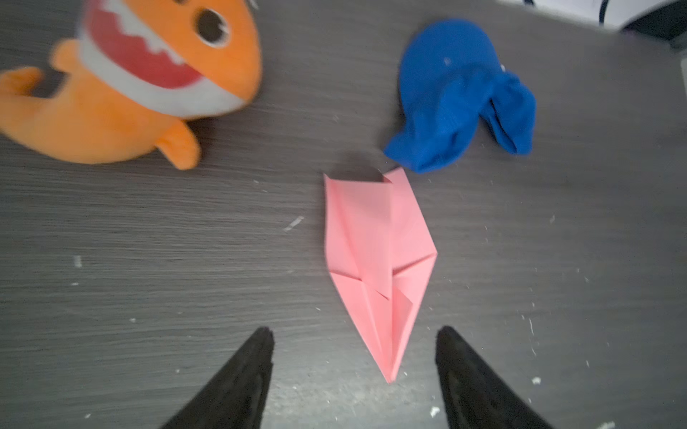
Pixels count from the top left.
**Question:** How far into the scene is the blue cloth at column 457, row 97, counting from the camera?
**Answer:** 24.9 cm

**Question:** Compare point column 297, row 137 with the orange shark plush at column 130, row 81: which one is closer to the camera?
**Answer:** the orange shark plush at column 130, row 81

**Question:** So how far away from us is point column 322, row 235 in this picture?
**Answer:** 25.8 cm

